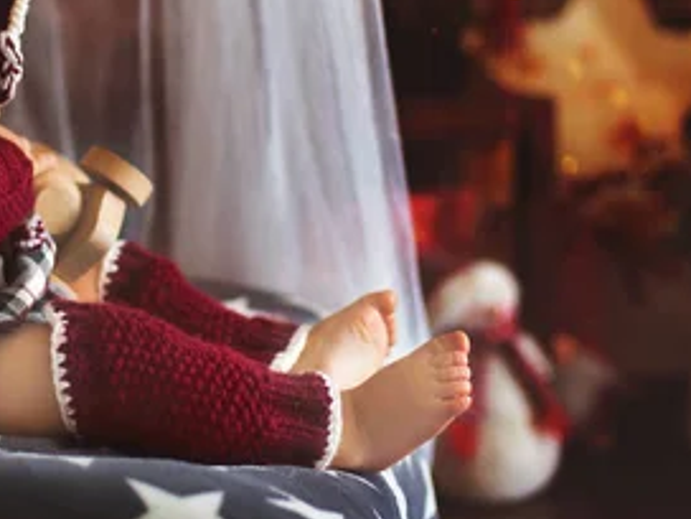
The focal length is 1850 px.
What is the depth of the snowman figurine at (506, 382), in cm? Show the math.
Edges: (489, 259), (496, 505)
Physical span: about 31.8 cm
Apparent span = sqrt((496 - 489)^2 + (505 - 259)^2) = 246 px
Depth = focal length * physical span / apparent span = 1850 * 31.8 / 246 = 239.1 cm
